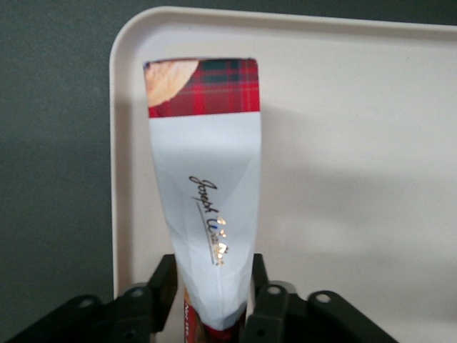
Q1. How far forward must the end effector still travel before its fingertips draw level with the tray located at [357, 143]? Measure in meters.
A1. 0.031 meters

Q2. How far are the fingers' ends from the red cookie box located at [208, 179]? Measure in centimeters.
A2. 8.4 centimeters

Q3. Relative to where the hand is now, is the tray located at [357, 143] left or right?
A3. right

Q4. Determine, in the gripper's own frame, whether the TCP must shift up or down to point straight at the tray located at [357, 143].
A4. up

